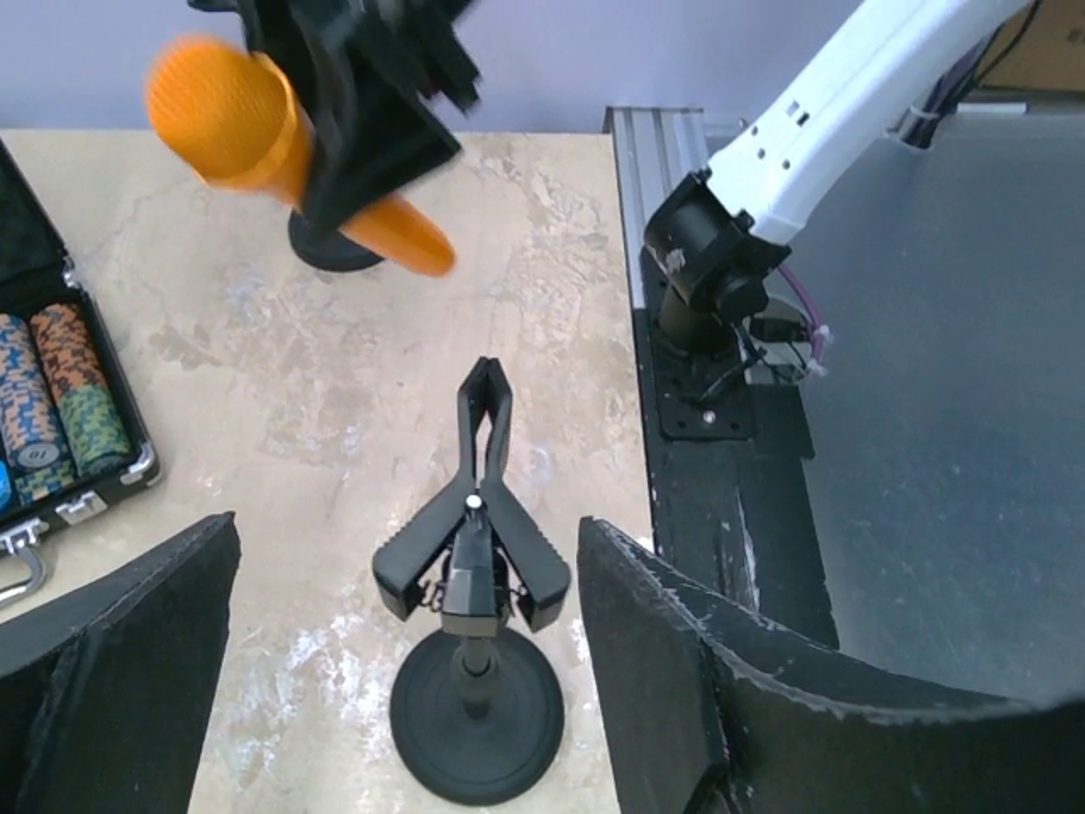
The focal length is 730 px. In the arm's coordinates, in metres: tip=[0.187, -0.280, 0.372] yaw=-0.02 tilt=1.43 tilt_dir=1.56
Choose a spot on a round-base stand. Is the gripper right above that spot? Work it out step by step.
Round-base stand: at (477, 758)
Going straight down, the gripper lands at: (463, 770)
Error right in the image ≈ 0.009 m
Error up in the image ≈ 0.006 m
Image right, in the arm's axes = (cos(yaw), sin(yaw)) = (cos(-0.02), sin(-0.02)) = (1.000, -0.020)
Image up, in the arm's axes = (-sin(yaw), cos(yaw)) = (0.020, 1.000)
Move = error right × image right + error up × image up = 0.009 × (1.000, -0.020) + 0.006 × (0.020, 1.000) = (0.009, 0.006) m
Goal = tip + move = (0.187, -0.280) + (0.009, 0.006) = (0.196, -0.274) m
Length of the move = √(0.009² + 0.006²) = 0.011 m
Lined up (within 0.02 m)? 0.011 < 0.02, so yes
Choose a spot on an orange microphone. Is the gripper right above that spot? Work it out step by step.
Orange microphone: at (226, 119)
Going straight down, the gripper lands at: (463, 770)
Error right in the image ≈ -0.067 m
Error up in the image ≈ 0.159 m
Image right, in the arm's axes = (cos(yaw), sin(yaw)) = (cos(-0.02), sin(-0.02)) = (1.000, -0.020)
Image up, in the arm's axes = (-sin(yaw), cos(yaw)) = (0.020, 1.000)
Move = error right × image right + error up × image up = -0.067 × (1.000, -0.020) + 0.159 × (0.020, 1.000) = (-0.064, 0.160) m
Goal = tip + move = (0.187, -0.280) + (-0.064, 0.160) = (0.123, -0.120) m
Length of the move = √((-0.064)² + 0.160²) = 0.172 m
Lined up (within 0.02 m)? 0.172 ≥ 0.02, so no
